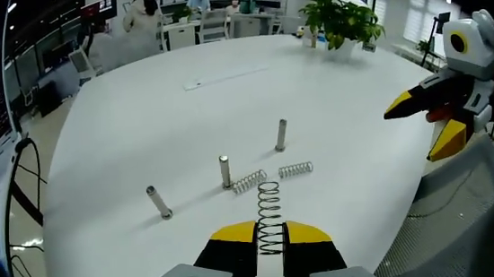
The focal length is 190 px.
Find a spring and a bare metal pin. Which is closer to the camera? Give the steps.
Spring: at (257, 177), depth ≈ 27.4 cm
Bare metal pin: at (279, 147), depth ≈ 32.1 cm
Depths: 27.4 < 32.1
Answer: spring
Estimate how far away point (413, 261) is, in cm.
17.0
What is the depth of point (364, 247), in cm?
19.2
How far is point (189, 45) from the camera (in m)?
2.496
